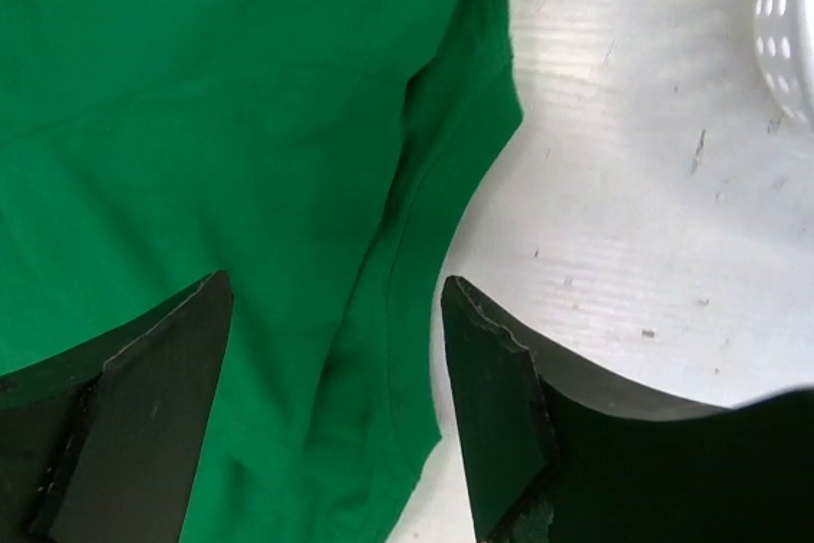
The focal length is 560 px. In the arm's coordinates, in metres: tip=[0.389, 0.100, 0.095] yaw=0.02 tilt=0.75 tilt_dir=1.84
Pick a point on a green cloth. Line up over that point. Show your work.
Green cloth: at (137, 117)
Going straight down, the gripper lands at: (384, 238)
Gap right in the picture: about -0.101 m
Gap up in the picture: about 0.046 m
Picture right, in the arm's axes = (cos(yaw), sin(yaw)) = (cos(0.02), sin(0.02)) = (1.000, 0.020)
Picture up, in the arm's axes = (-sin(yaw), cos(yaw)) = (-0.020, 1.000)
Move = gap right * picture right + gap up * picture up = -0.101 * (1.000, 0.020) + 0.046 * (-0.020, 1.000) = (-0.102, 0.044) m
Target = tip + move = (0.389, 0.100) + (-0.102, 0.044) = (0.287, 0.144) m
Distance to move = sqrt((-0.102)^2 + 0.044^2) = 0.111 m
Lined up before the move (within 0.02 m)? 0.111 >= 0.02, so no
